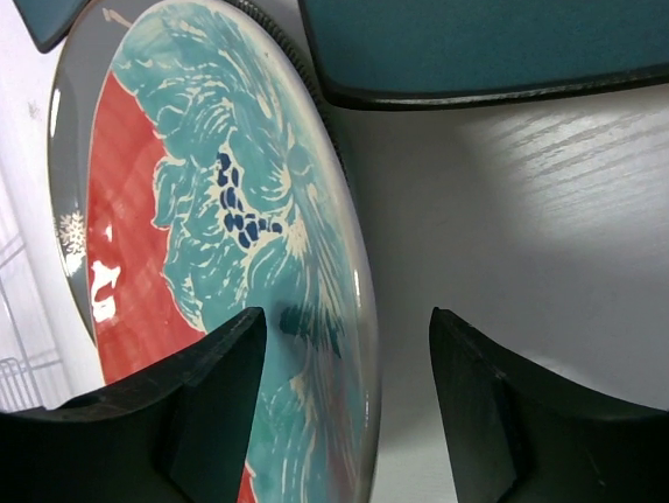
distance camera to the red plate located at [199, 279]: 0.195 m
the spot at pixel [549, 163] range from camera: 0.130 m
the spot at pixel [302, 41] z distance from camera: 0.177 m
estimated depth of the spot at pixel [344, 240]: 0.104 m
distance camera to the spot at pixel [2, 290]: 0.481 m
